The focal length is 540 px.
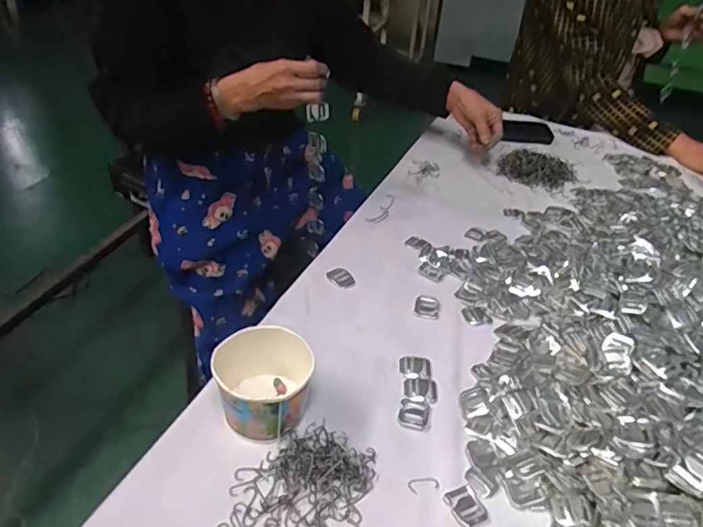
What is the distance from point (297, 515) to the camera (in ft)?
1.541

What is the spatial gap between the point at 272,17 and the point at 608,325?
0.691m

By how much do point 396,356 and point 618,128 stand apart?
0.816 meters

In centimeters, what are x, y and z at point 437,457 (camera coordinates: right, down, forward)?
(8.2, 18.7, 52.3)

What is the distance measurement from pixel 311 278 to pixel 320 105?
279 mm

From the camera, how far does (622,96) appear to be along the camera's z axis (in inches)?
43.39

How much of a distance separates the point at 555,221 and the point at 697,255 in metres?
0.214

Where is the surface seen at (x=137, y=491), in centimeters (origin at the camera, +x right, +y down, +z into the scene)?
(-18.7, 20.0, 47.5)

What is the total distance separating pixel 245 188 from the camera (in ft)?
3.224

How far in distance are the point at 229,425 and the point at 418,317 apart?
268mm

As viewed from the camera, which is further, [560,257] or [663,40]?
[663,40]

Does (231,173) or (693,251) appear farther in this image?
(231,173)

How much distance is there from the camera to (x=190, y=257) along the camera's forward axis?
37.95 inches

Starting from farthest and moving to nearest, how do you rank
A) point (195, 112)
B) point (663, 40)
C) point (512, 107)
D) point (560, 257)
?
point (512, 107) → point (663, 40) → point (195, 112) → point (560, 257)

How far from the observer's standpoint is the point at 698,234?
2.401 ft

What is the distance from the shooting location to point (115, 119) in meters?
0.821

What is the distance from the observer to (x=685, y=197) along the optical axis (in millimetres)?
957

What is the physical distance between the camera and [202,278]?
97.4 cm

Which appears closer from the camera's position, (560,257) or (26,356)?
(560,257)

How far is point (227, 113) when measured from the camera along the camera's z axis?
0.801 meters

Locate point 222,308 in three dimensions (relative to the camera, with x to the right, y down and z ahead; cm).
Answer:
(-23.6, 8.2, 99.3)

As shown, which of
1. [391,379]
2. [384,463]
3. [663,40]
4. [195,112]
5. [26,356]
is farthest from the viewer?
[26,356]

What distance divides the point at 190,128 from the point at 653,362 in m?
0.803
